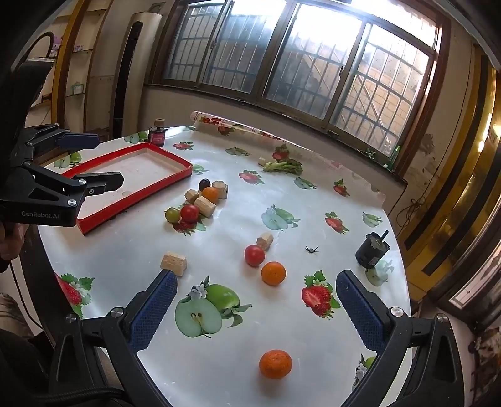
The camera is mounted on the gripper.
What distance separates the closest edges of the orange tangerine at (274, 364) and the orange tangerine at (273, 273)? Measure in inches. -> 4.1
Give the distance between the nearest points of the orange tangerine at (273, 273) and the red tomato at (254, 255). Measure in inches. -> 0.5
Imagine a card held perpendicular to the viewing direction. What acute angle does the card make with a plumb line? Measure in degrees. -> 33
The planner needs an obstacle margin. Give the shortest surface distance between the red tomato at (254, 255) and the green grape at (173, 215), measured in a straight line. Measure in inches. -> 4.9
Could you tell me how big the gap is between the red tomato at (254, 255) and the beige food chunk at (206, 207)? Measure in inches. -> 3.9
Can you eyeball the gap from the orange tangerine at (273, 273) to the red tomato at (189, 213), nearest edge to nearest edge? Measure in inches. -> 5.6
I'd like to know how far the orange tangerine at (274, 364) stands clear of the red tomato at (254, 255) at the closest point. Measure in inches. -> 5.3
